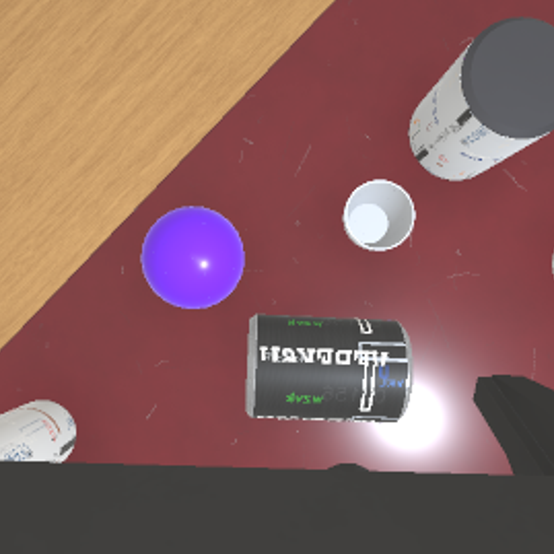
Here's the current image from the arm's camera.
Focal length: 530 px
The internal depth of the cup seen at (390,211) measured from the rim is 3.6 cm.
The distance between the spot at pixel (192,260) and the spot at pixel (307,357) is 9.9 cm.
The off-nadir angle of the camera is 5°.
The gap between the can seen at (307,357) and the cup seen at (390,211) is 5.0 cm.
